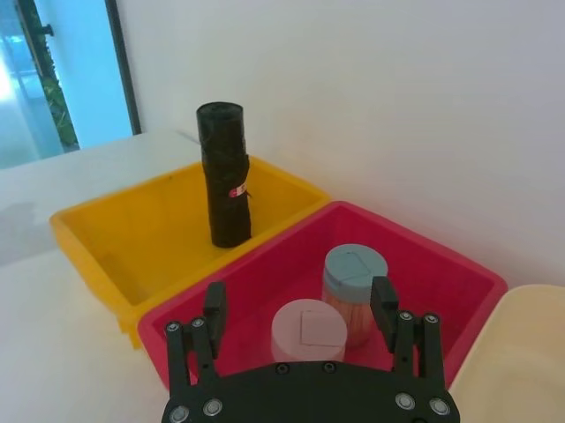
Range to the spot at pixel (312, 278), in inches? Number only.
14.2

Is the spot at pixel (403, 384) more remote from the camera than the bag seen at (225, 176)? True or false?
false

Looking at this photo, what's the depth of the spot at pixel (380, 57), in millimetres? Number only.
329

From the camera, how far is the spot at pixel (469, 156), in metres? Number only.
0.309

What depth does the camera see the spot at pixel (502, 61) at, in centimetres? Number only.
26.2

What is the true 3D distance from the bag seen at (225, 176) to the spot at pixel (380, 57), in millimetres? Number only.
189

